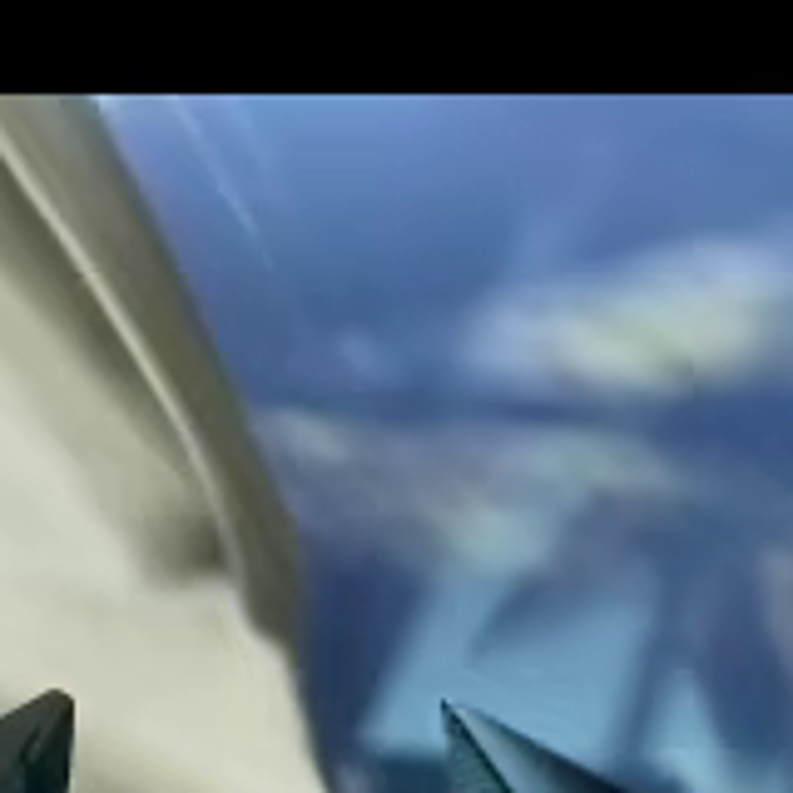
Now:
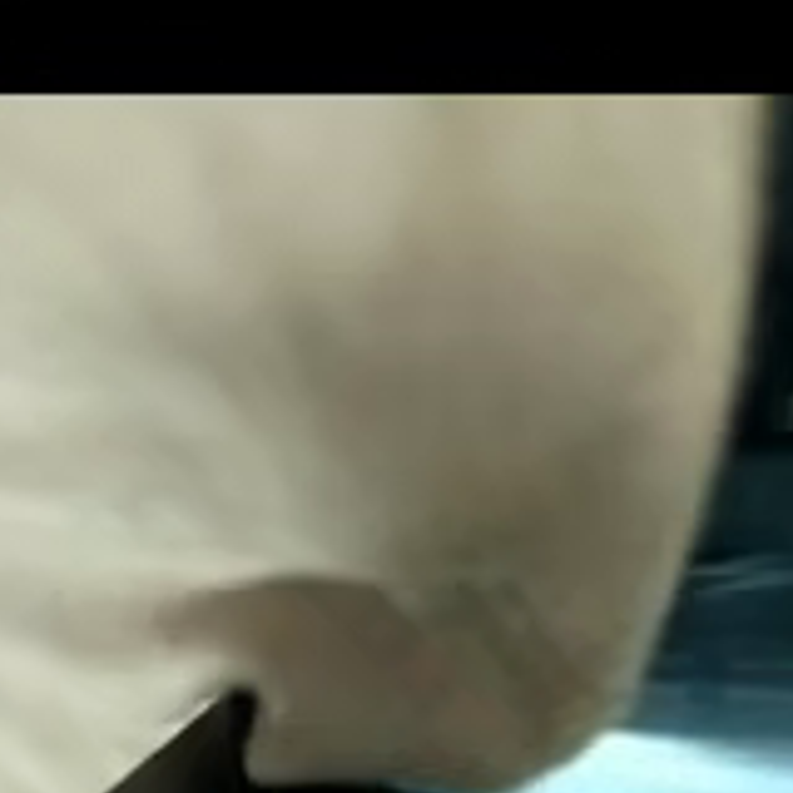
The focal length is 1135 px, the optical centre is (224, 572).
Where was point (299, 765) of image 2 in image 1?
on the gripper
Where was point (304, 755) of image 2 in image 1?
on the gripper
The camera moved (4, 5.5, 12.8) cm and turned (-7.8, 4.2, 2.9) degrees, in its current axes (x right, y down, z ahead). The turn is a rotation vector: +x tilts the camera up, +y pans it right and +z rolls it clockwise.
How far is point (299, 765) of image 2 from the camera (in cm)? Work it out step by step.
Same point in image 1: it moves with the camera, so can't triangulate
Estimated depth ≈ 13.6 cm
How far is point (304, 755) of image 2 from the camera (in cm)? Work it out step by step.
Same point in image 1: it moves with the camera, so can't triangulate
Estimated depth ≈ 14.0 cm
